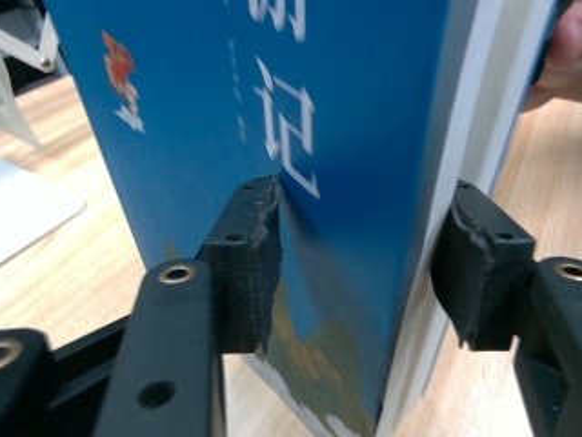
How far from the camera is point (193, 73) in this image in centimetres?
11.0

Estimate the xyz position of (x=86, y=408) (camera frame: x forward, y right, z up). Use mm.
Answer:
(69, -34, -32)

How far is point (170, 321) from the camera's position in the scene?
6.4 centimetres

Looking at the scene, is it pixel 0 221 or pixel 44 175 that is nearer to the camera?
pixel 0 221

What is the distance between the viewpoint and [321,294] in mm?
113

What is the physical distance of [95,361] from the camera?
7.4 centimetres

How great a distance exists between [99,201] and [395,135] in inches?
11.63

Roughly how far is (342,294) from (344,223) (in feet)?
0.073

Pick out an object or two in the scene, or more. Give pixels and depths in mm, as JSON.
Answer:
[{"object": "book", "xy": [342, 164], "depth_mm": 83}]

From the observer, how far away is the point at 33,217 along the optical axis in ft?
1.000

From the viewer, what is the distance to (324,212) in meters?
0.095

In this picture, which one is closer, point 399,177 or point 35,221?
point 399,177

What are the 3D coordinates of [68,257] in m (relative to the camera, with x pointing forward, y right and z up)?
(0.273, -0.146, -0.026)

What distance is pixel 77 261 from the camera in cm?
27.1

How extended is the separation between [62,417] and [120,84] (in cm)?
13.2

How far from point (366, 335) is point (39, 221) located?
0.285 meters

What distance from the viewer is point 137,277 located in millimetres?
256
